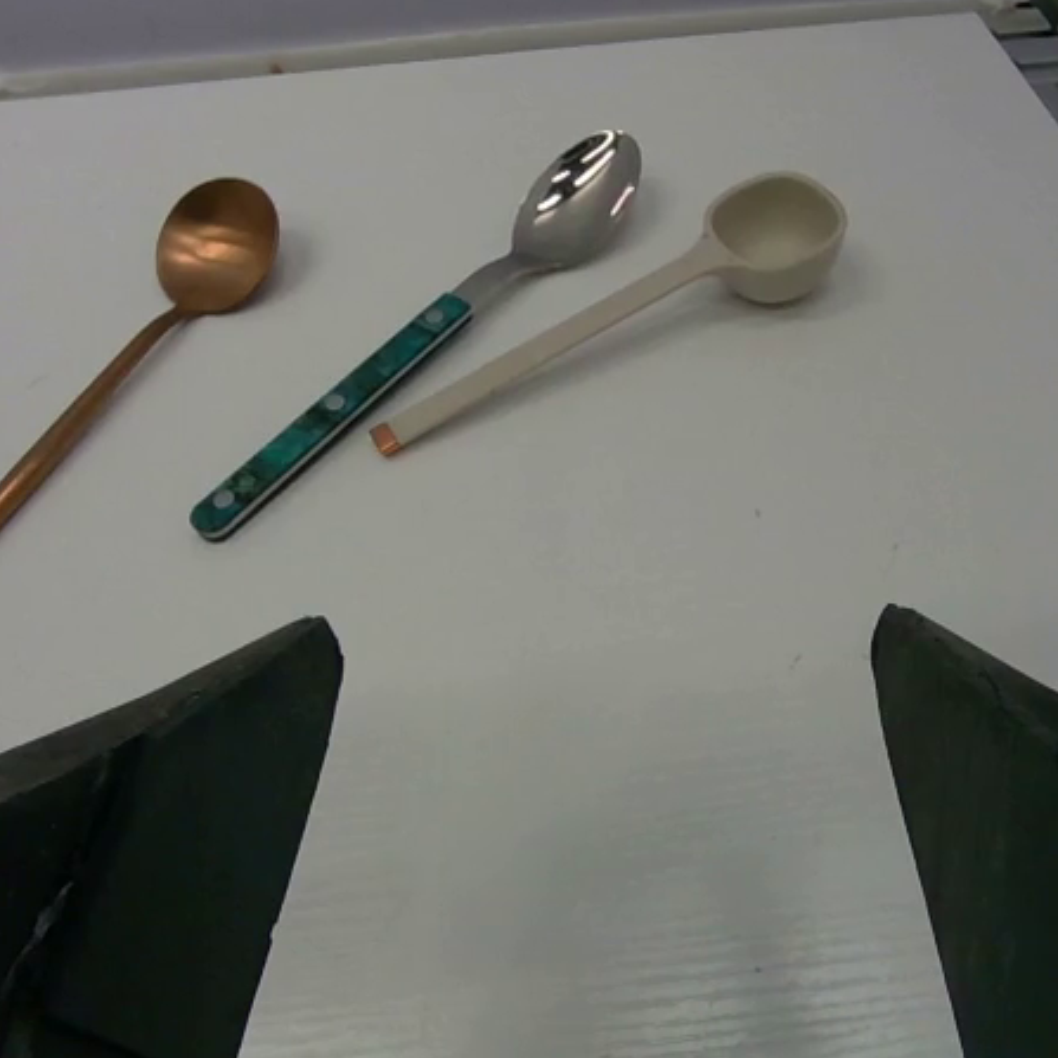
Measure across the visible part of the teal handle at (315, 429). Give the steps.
Physical size ≈ 11.4 cm
Opposite edges: (200, 531), (464, 300)
Apparent size = √((464 - 200)² + (531 - 300)²) = 351 px
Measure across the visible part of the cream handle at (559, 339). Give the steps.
Physical size ≈ 13.2 cm
Opposite edges: (378, 442), (720, 250)
Apparent size = √((720 - 378)² + (442 - 250)²) = 392 px
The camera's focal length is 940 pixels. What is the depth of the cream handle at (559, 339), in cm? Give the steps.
Distance = focal length · physical size / apparent size = 940 · 13.2 / 392 = 31.7 cm
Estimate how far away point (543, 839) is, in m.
0.225
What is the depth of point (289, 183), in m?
0.380
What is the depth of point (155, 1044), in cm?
9.3
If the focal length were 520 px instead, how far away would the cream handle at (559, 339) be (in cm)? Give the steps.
Distance = focal length · physical size / apparent size = 520 · 13.2 / 392 = 17.5 cm
